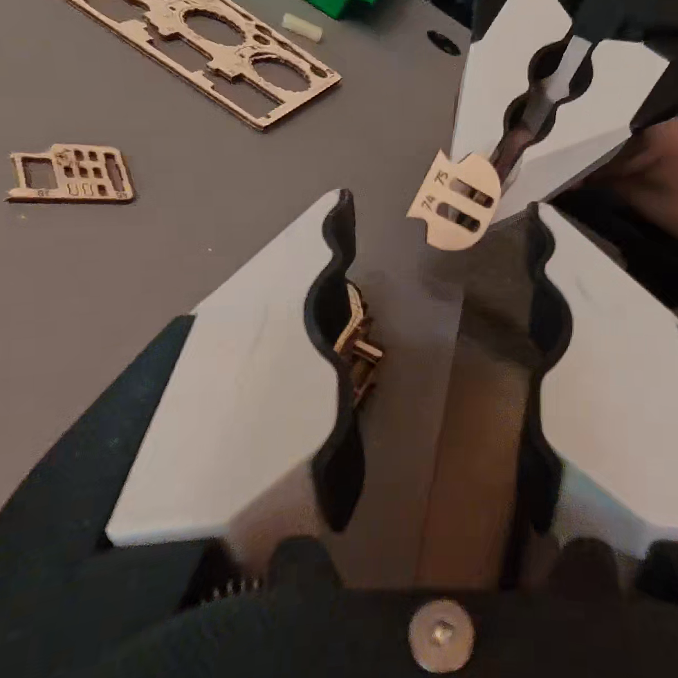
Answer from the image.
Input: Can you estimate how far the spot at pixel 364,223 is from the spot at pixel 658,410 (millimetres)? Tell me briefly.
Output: distance from the spot at pixel 658,410 to the spot at pixel 364,223 is roughly 216 mm
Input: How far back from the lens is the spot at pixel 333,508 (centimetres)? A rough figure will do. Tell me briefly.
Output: The spot at pixel 333,508 is at a depth of 8 cm.
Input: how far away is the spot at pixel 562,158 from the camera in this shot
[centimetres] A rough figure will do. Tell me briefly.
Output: The spot at pixel 562,158 appears at a camera distance of 15 cm.
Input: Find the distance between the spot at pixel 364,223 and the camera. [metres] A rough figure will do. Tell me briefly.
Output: The estimated depth of the spot at pixel 364,223 from the camera is 0.27 m.
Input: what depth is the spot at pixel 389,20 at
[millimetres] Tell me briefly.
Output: The camera is separated from the spot at pixel 389,20 by 433 mm.
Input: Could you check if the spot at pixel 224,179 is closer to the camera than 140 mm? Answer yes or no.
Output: no
